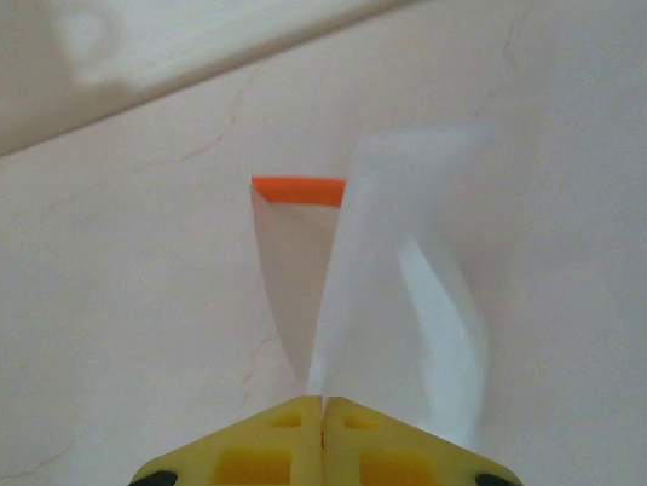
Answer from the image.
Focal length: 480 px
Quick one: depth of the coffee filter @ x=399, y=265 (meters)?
Approx. 0.321m
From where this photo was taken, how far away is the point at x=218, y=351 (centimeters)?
Approx. 34.2cm
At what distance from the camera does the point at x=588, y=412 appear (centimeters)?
Approx. 27.2cm
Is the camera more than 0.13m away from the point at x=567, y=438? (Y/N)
Y
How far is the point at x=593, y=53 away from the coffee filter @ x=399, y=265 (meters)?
Approx. 0.201m
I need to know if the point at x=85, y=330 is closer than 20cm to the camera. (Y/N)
N
